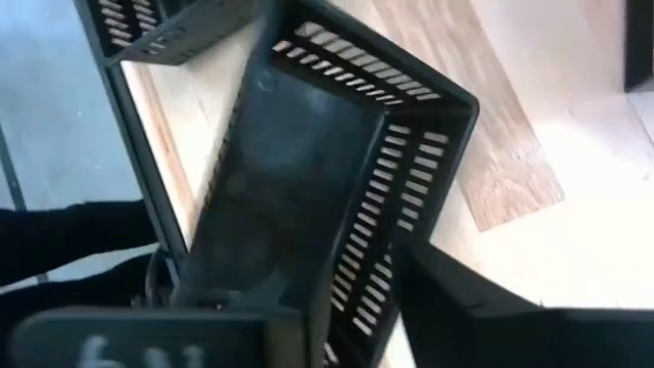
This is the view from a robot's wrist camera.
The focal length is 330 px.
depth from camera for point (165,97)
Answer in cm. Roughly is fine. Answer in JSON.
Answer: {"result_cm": 26}
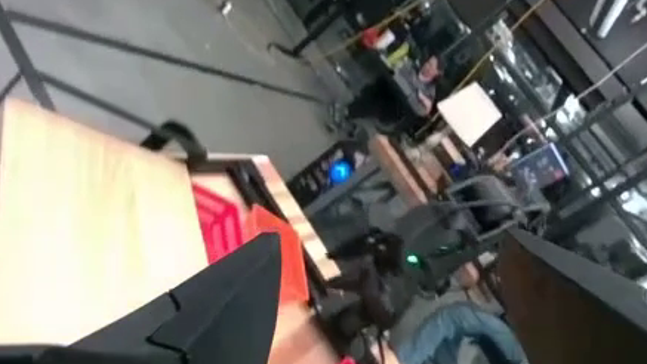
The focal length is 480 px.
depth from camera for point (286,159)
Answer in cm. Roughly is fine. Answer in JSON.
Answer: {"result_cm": 345}
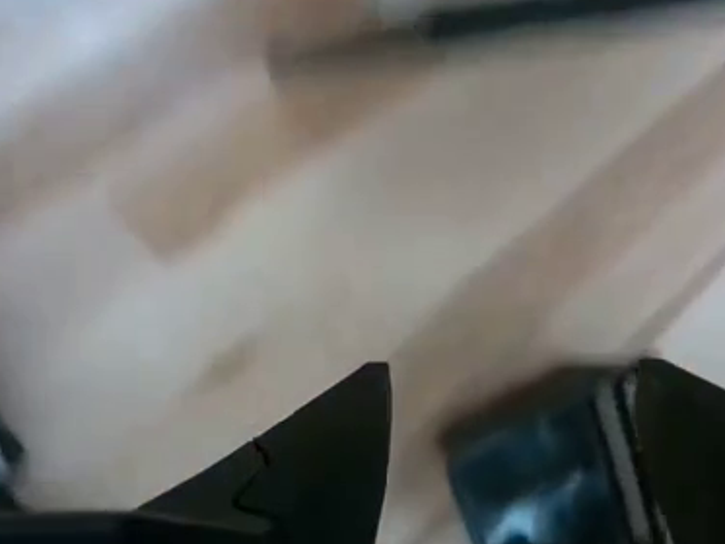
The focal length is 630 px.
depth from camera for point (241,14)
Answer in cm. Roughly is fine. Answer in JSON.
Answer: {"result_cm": 27}
